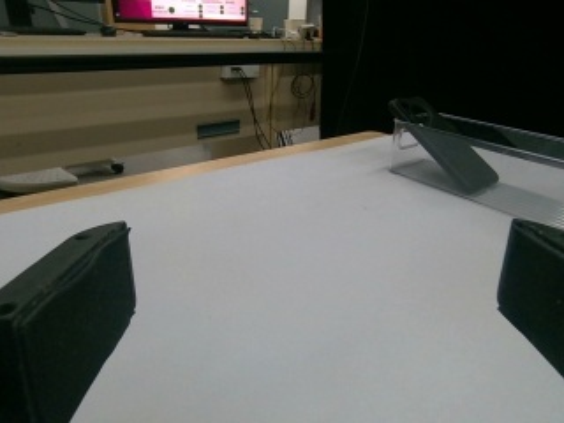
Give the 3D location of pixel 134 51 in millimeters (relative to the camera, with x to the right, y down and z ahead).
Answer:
(-512, -555, 1315)

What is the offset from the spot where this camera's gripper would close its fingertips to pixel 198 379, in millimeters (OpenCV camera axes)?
(-55, 87, 101)

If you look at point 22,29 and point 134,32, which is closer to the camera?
point 22,29

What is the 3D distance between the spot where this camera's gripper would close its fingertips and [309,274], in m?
0.203

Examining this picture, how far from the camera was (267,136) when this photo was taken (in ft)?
6.094

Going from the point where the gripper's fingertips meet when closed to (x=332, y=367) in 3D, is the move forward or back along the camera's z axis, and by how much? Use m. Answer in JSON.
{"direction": "forward", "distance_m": 0.112}

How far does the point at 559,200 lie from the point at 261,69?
4.881 ft

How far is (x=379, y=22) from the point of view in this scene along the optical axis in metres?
1.357

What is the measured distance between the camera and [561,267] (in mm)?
75

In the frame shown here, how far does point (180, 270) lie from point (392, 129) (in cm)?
127.7

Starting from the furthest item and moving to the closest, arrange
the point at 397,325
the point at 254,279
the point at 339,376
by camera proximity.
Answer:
the point at 254,279 → the point at 397,325 → the point at 339,376

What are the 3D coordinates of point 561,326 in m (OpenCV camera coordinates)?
(0.055, 0.023, 0.075)

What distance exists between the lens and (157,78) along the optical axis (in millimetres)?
1441

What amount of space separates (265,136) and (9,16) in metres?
1.138

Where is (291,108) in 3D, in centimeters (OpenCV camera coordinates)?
(4.6, -50.5, 187.5)

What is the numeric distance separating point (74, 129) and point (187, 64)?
50.8 cm

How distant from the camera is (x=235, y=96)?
1.666 metres

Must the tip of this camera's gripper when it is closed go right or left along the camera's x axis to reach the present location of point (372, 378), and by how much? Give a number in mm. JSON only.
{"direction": "right", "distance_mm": 44}

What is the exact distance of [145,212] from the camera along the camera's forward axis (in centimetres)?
40.0

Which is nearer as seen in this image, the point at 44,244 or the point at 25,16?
the point at 44,244

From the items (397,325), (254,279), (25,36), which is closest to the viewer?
(397,325)

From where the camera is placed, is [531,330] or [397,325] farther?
[397,325]

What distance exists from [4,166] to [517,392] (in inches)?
59.28

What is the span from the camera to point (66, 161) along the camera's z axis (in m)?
1.366

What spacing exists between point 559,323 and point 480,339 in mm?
202

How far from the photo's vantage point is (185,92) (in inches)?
60.15

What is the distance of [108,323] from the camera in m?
0.078
